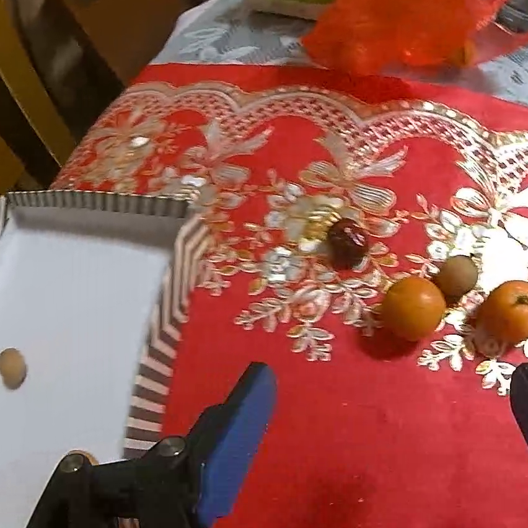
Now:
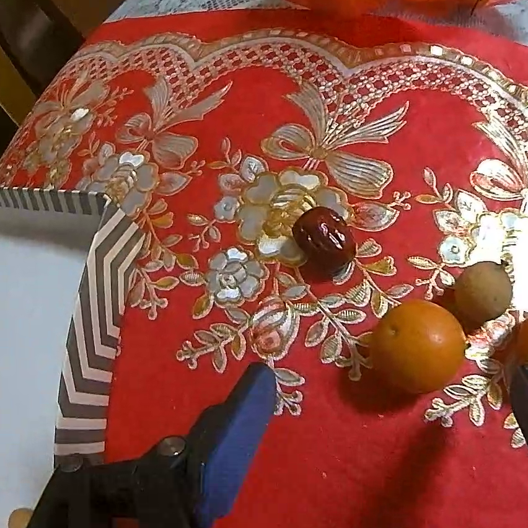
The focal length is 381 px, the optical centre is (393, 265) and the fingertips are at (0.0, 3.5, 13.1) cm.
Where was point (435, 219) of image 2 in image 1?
[425, 229]
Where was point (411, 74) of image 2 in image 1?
[409, 124]
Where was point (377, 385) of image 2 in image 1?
[383, 338]
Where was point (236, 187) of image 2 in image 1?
[281, 205]
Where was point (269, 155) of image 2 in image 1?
[305, 183]
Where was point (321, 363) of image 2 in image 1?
[344, 324]
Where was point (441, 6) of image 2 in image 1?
[432, 68]
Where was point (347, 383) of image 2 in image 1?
[363, 338]
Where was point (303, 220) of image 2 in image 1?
[333, 227]
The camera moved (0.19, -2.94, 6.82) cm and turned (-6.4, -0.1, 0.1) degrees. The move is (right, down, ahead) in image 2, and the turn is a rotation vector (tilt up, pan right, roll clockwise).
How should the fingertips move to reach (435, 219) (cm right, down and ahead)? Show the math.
Match in image 1: (425, 229)
Lens distortion: small
With the camera's turn undone = (425, 229) rotated by (6.4, 0.1, -0.1) degrees = (426, 185)
Disparity in y = 185 - 219 = -34 px
Pixels from centre = 185 - 265 = -80 px
Depth = (focal length × move down - pixels from centre × move ahead) / disparity = (381 × (-2.94) - (-80) × 6.82) / (-34) = (-1120.14 - (-545.6)) / (-34) = -574.54 / (-34) = 16.9 cm
Right of the camera = (x - centre x) × depth / focal length = (435 - 393) × 16.9 / 381 = 1.9 cm
Down from the camera = (y - centre y) × depth / focal length = (219 - 265) × 16.9 / 381 = -2.0 cm
Offset = (right, down, depth) - fingertips = (1.9, -2.0, 16.9) - (0.0, 3.5, 13.1) = (1.9, -5.5, 3.8) cm
Between the fingers? no
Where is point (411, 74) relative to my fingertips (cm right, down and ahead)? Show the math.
Match in image 1: (409, 124)
Lens distortion: too large to triangulate
Estimated depth ≈ 20.7 cm
Right of the camera ≈ 1.1 cm
Down from the camera ≈ -11.5 cm
Offset = (right, down, depth) - fingertips = (1.1, -11.5, 20.7) - (0.0, 3.5, 13.1) = (1.1, -15.0, 7.6) cm
Between the fingers? no
